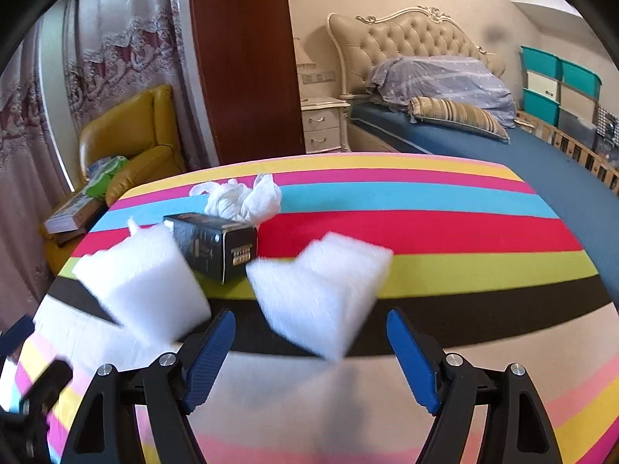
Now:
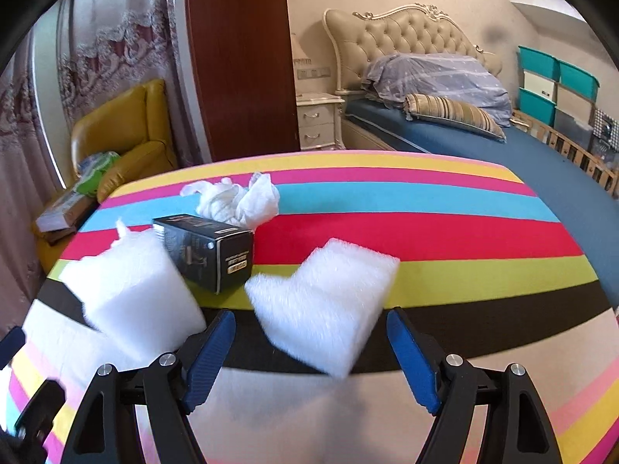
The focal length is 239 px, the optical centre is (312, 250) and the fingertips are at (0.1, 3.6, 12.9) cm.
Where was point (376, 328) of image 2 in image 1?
[372, 316]
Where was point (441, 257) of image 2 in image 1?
[438, 251]
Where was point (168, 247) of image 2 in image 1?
[178, 240]
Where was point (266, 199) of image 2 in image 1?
[269, 197]
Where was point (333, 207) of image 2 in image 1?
[334, 205]
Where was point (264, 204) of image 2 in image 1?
[267, 202]
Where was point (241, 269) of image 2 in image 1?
[245, 261]
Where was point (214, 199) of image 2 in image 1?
[221, 197]
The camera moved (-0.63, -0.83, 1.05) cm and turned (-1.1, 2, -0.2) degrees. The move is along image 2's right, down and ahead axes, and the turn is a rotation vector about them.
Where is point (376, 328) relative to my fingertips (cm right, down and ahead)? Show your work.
Same point in image 1: (372, 316)
Lens distortion: too large to triangulate
Depth ≈ 14.1 cm
Right of the camera ≈ 4.1 cm
Down from the camera ≈ 4.9 cm
From the fingertips = (right, down, depth) - fingertips = (4.1, 4.9, 14.1) - (0.1, 3.6, 12.9) = (4.0, 1.3, 1.2) cm
Between the fingers? maybe
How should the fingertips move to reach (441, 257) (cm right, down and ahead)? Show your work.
Same point in image 1: (438, 251)
Lens distortion: too large to triangulate
Depth ≈ 17.7 cm
Right of the camera ≈ 10.7 cm
Down from the camera ≈ 0.6 cm
From the fingertips = (right, down, depth) - fingertips = (10.7, 0.6, 17.7) - (0.1, 3.6, 12.9) = (10.6, -3.0, 4.8) cm
Between the fingers? no
